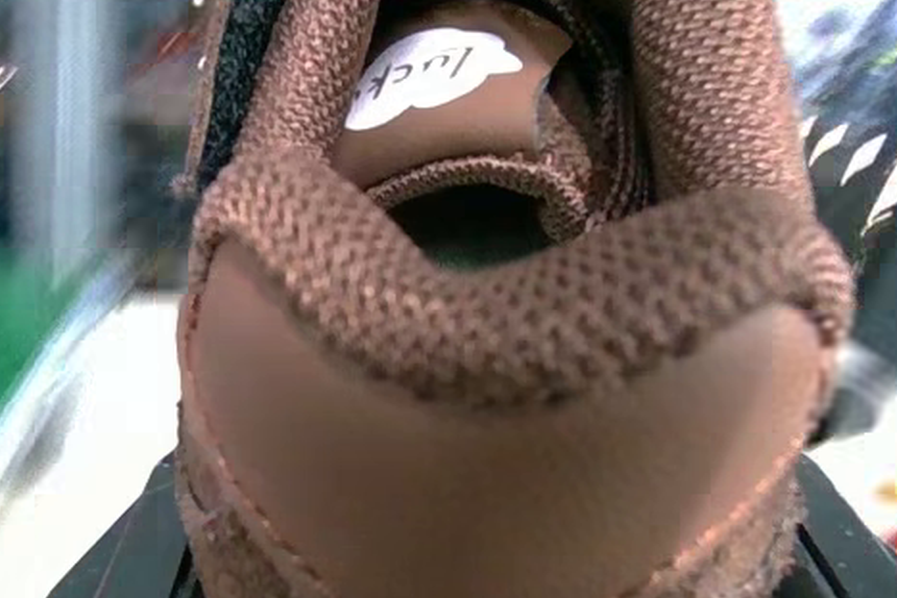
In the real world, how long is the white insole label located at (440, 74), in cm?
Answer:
I make the white insole label located at (440, 74) about 1.7 centimetres.
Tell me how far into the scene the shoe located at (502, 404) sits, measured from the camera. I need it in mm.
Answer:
I'd estimate 53 millimetres.
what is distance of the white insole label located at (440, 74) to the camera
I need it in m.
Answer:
Approximately 0.082 metres.
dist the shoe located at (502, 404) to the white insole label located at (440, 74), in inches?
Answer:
About 1.8 inches.
